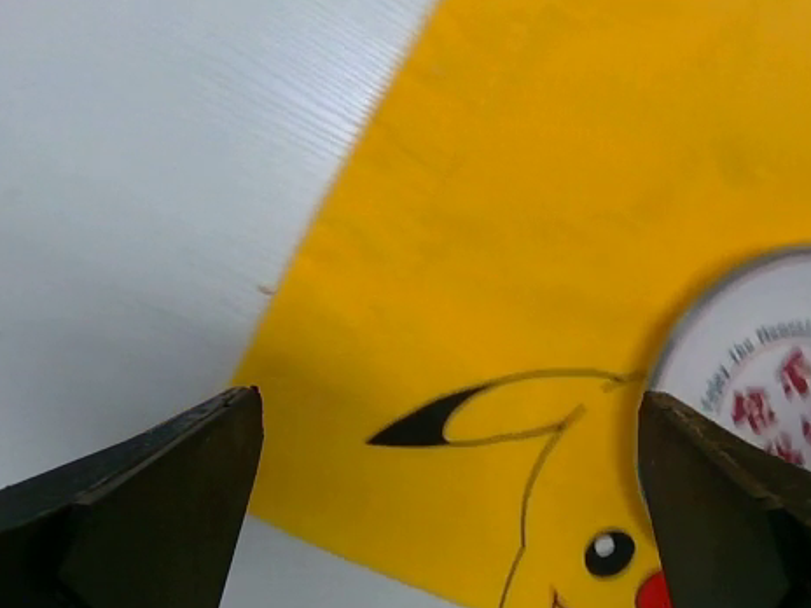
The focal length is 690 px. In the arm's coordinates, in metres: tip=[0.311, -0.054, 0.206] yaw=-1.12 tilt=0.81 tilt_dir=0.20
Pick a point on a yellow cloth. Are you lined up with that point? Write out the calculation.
Yellow cloth: at (642, 96)
Where the gripper would land if lowered straight down: (363, 322)
Error right in the image: about 0.140 m
Error up in the image: about 0.112 m
Image right, in the arm's axes = (cos(yaw), sin(yaw)) = (cos(-1.12), sin(-1.12)) = (0.436, -0.900)
Image up, in the arm's axes = (-sin(yaw), cos(yaw)) = (0.900, 0.436)
Move = error right * image right + error up * image up = 0.140 * (0.436, -0.900) + 0.112 * (0.900, 0.436) = (0.162, -0.077) m
Target = tip + move = (0.311, -0.054) + (0.162, -0.077) = (0.473, -0.131) m
Distance to move = sqrt(0.162^2 + (-0.077)^2) = 0.179 m
Lined up (within 0.02 m)? 0.179 >= 0.02, so no
